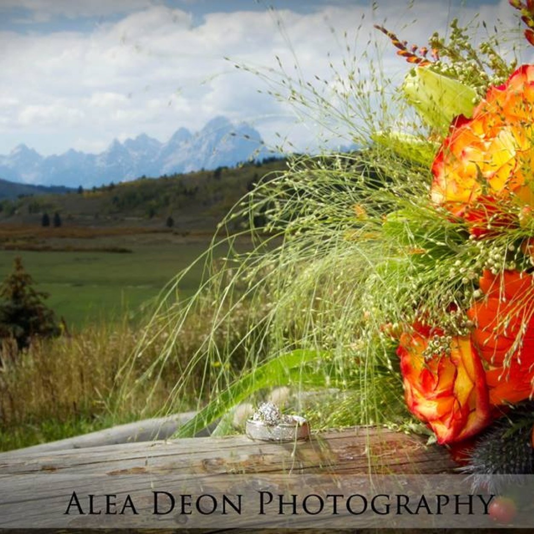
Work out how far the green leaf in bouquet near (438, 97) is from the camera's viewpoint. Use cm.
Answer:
The camera is 43.3 cm from the green leaf in bouquet near (438, 97).
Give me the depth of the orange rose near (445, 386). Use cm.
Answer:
40.0 cm from the camera.
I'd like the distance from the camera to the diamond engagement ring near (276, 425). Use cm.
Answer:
It's roughly 41.9 cm from the lens.
